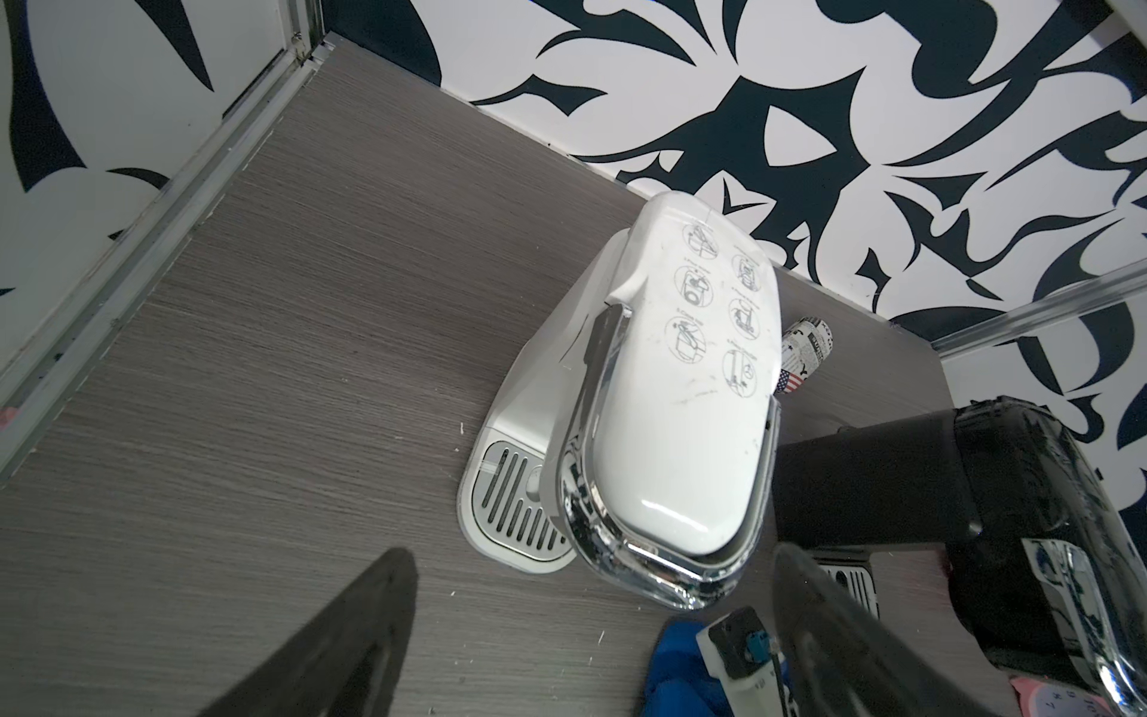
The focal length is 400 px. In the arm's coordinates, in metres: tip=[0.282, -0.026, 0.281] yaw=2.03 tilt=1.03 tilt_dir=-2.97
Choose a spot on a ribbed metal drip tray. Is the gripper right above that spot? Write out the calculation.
Ribbed metal drip tray: at (511, 518)
Where the gripper would land: (438, 576)
Error right in the picture ≈ 0.048 m
Error up in the picture ≈ 0.038 m
Picture right, in the arm's axes = (cos(yaw), sin(yaw)) = (cos(2.03), sin(2.03)) = (-0.443, 0.896)
Picture up, in the arm's axes = (-sin(yaw), cos(yaw)) = (-0.896, -0.443)
Move = error right × picture right + error up × picture up = 0.048 × (-0.443, 0.896) + 0.038 × (-0.896, -0.443) = (-0.055, 0.026) m
New position = tip + move = (0.282, -0.026) + (-0.055, 0.026) = (0.227, 0.000) m
Distance to move = √((-0.055)² + 0.026²) = 0.061 m
Lined up (within 0.02 m)? 0.061 ≥ 0.02, so no
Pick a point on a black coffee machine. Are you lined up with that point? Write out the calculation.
Black coffee machine: at (977, 479)
Where the gripper would land: (438, 576)
Error right in the picture ≈ 0.382 m
Error up in the picture ≈ 0.061 m
Picture right, in the arm's axes = (cos(yaw), sin(yaw)) = (cos(2.03), sin(2.03)) = (-0.443, 0.896)
Picture up, in the arm's axes = (-sin(yaw), cos(yaw)) = (-0.896, -0.443)
Move = error right × picture right + error up × picture up = 0.382 × (-0.443, 0.896) + 0.061 × (-0.896, -0.443) = (-0.224, 0.315) m
New position = tip + move = (0.282, -0.026) + (-0.224, 0.315) = (0.058, 0.289) m
Distance to move = √((-0.224)² + 0.315²) = 0.387 m
Lined up (within 0.02 m)? 0.387 ≥ 0.02, so no
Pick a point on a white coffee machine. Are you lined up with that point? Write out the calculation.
White coffee machine: at (619, 466)
Where the gripper would land: (438, 576)
Error right in the picture ≈ 0.032 m
Error up in the picture ≈ 0.033 m
Picture right, in the arm's axes = (cos(yaw), sin(yaw)) = (cos(2.03), sin(2.03)) = (-0.443, 0.896)
Picture up, in the arm's axes = (-sin(yaw), cos(yaw)) = (-0.896, -0.443)
Move = error right × picture right + error up × picture up = 0.032 × (-0.443, 0.896) + 0.033 × (-0.896, -0.443) = (-0.044, 0.014) m
New position = tip + move = (0.282, -0.026) + (-0.044, 0.014) = (0.238, -0.012) m
Distance to move = √((-0.044)² + 0.014²) = 0.046 m
Lined up (within 0.02 m)? 0.046 ≥ 0.02, so no
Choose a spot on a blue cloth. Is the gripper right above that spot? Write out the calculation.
Blue cloth: at (683, 693)
Where the gripper would land: (438, 576)
Error right in the picture ≈ 0.199 m
Error up in the picture ≈ -0.080 m
Picture right, in the arm's axes = (cos(yaw), sin(yaw)) = (cos(2.03), sin(2.03)) = (-0.443, 0.896)
Picture up, in the arm's axes = (-sin(yaw), cos(yaw)) = (-0.896, -0.443)
Move = error right × picture right + error up × picture up = 0.199 × (-0.443, 0.896) + (-0.080) × (-0.896, -0.443) = (-0.016, 0.214) m
New position = tip + move = (0.282, -0.026) + (-0.016, 0.214) = (0.266, 0.188) m
Distance to move = √((-0.016)² + 0.214²) = 0.215 m
Lined up (within 0.02 m)? 0.215 ≥ 0.02, so no
